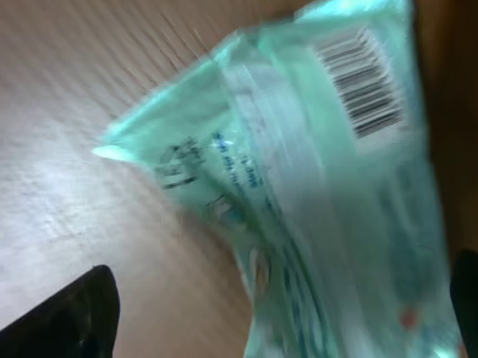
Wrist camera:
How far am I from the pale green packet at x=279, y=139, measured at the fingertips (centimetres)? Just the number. 4.1
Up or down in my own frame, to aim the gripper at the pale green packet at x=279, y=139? up
